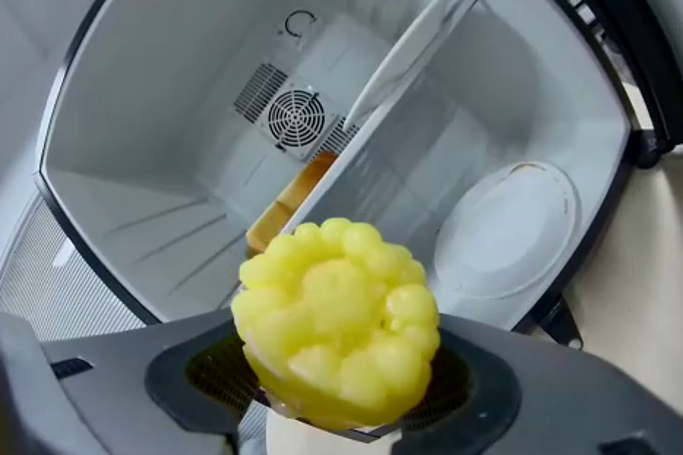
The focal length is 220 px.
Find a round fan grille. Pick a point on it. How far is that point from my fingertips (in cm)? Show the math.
Where the fingertips would meet: at (315, 305), depth: about 10.7 cm
Round fan grille: at (296, 113), depth: about 28.4 cm
Ahead = object depth - fingertip depth = 28.4 - 10.7 = 17.7 cm
Right of the fingertips: about -3.7 cm
Down from the fingertips: about -17.2 cm
Straight-line distance = sqrt(ahead^2 + right^2 + down^2) = sqrt(17.7^2 + (-3.7)^2 + (-17.2)^2) = 25.0 cm
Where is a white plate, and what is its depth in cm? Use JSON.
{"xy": [508, 230], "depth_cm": 15.8}
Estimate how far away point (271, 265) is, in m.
0.067
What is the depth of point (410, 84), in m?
0.132
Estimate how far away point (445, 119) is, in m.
0.282
